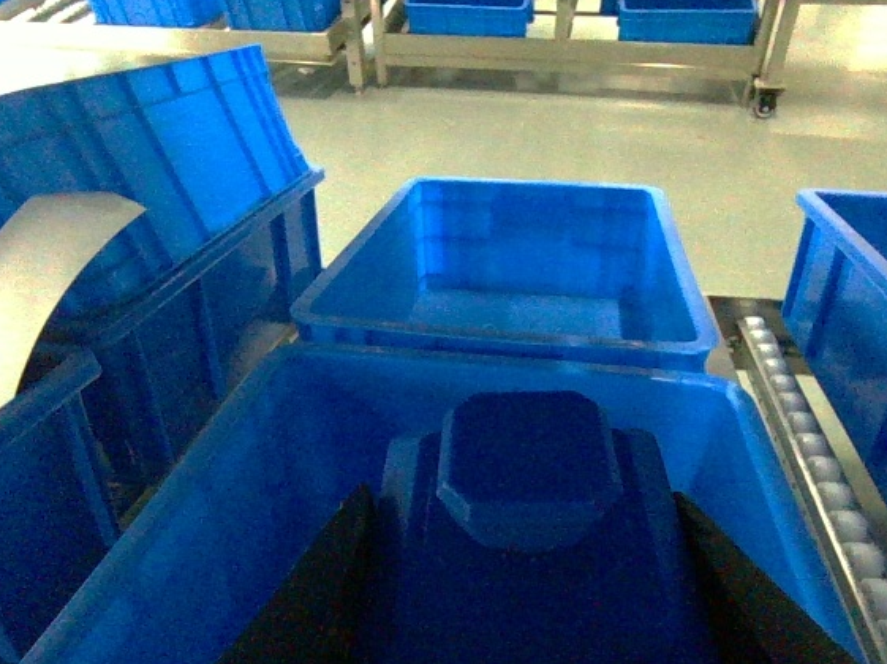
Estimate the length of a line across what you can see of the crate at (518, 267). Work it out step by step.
Physical size ≈ 31.4 cm
Edge pixels: (342, 253), (693, 281)
Apparent size = √((693 - 342)² + (281 - 253)²) = 352 px
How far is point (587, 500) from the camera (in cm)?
7.4
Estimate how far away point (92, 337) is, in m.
0.442
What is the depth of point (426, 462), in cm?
9.0
